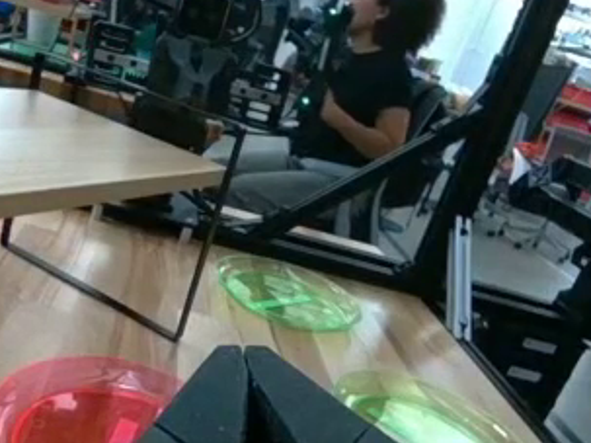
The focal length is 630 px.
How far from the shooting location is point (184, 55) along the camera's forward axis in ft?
1.793

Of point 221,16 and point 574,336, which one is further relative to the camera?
point 574,336

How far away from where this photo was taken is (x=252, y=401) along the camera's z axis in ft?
0.272

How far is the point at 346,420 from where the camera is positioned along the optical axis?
76 mm

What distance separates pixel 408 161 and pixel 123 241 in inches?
13.79

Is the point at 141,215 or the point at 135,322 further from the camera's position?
the point at 141,215

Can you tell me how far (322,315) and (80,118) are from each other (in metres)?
0.325

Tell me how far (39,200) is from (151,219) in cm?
45.7

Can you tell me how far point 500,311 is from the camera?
0.865m

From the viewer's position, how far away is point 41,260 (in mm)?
554

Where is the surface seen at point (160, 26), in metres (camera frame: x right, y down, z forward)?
(-0.119, -0.170, 0.551)

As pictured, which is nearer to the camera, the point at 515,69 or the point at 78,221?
the point at 78,221

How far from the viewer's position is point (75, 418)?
0.363 m

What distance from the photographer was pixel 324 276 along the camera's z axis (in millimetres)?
784

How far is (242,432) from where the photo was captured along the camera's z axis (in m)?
0.071

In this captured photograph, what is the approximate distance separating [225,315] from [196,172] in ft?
0.668

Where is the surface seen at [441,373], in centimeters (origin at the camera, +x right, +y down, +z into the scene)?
(13.8, 14.7, 62.9)

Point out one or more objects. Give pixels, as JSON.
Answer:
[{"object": "person", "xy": [355, 75]}]
